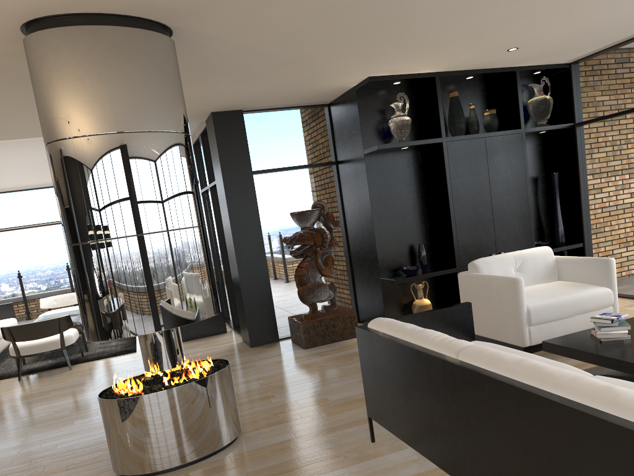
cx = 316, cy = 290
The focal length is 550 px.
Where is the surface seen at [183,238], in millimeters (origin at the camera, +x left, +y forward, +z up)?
(832, 3408, 321)

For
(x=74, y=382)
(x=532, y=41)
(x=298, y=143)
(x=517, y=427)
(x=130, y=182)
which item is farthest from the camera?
(x=298, y=143)

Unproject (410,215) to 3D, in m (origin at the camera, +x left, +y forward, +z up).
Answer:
(-1.06, 6.21, 0.85)

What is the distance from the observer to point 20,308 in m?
12.6

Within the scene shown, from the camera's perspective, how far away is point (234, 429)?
3.73 m

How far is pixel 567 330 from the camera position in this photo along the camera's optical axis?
4390mm

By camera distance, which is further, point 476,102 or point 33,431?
point 476,102

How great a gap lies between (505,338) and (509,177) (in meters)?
2.49

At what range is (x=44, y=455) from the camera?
4.04 m

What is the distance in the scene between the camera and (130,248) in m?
3.22

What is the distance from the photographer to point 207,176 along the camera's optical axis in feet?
24.5

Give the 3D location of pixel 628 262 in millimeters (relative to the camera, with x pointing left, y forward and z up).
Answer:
(-3502, 6152, 314)

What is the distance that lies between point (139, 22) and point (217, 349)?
417 cm

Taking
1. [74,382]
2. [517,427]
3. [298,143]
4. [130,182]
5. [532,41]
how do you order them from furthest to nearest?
[298,143] > [74,382] > [532,41] > [130,182] > [517,427]

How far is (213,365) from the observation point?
3.77 m

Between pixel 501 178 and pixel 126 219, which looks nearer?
pixel 126 219

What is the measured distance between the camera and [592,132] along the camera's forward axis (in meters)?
6.29

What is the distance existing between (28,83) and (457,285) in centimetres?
450

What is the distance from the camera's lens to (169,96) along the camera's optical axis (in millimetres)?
3366

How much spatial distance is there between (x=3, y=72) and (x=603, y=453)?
167 inches

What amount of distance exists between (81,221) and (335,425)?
82.6 inches

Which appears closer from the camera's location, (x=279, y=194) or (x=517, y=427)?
(x=517, y=427)

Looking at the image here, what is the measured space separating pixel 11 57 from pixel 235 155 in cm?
290
